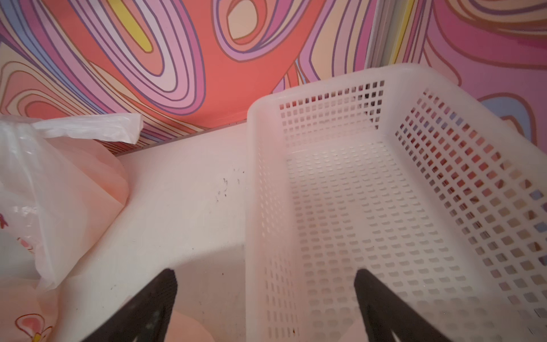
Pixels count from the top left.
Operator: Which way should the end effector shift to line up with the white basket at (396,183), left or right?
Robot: Right
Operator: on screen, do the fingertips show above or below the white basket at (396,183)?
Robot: Below
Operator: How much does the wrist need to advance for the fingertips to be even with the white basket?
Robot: Approximately 0.191 metres
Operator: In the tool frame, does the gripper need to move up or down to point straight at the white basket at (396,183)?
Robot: Down
